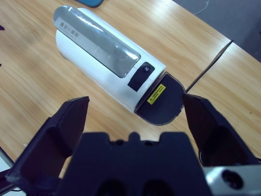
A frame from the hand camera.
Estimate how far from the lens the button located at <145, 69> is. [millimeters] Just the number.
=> 189
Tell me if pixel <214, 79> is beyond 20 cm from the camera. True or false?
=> true
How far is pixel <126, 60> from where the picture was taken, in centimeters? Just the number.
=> 19.3
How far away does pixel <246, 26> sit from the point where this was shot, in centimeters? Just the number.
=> 122.4
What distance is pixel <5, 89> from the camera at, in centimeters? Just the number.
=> 42.4
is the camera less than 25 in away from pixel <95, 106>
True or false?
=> true
